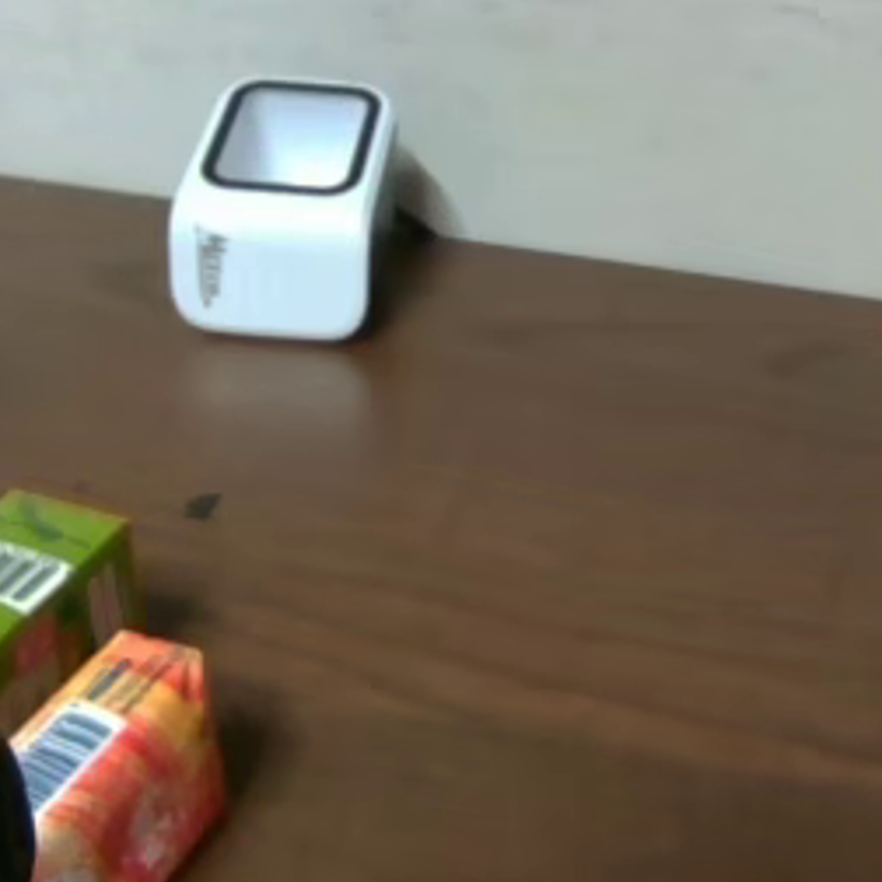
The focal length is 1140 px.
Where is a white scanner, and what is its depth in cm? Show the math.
Pixel: (281, 215)
Edges: (175, 198), (388, 217)
Span in the image = sqrt((388 - 175)**2 + (217 - 198)**2) = 214 px
Real span ~ 9.1 cm
Depth = focal length * real span / span in the image = 1140 * 9.1 / 214 = 48.5 cm
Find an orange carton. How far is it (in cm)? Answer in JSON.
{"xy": [117, 750], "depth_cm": 23.9}
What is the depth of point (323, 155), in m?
0.513
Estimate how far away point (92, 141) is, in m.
0.639
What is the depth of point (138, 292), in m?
0.542
